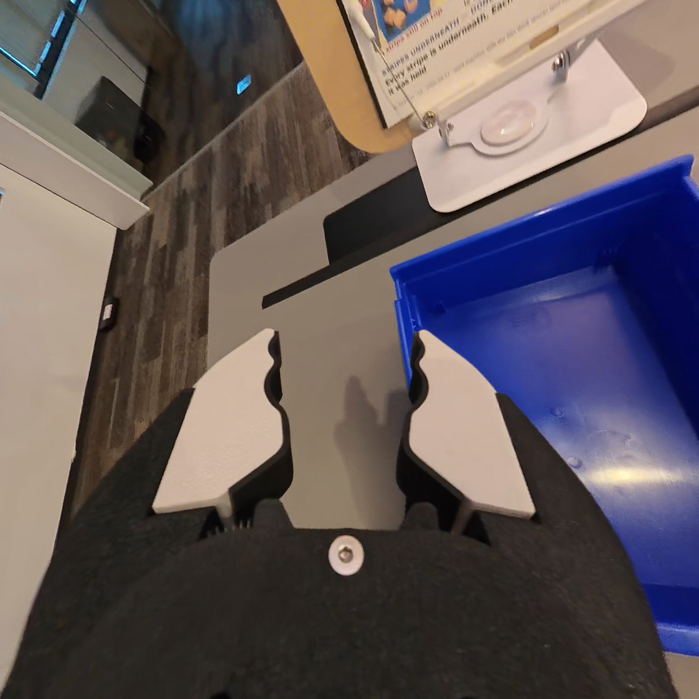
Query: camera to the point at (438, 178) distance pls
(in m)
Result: Approximately 0.397m.
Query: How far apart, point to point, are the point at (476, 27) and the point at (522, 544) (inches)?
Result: Approximately 13.1in.
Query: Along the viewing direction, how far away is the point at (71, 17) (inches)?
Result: Approximately 119.8in.
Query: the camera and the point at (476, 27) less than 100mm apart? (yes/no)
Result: No.
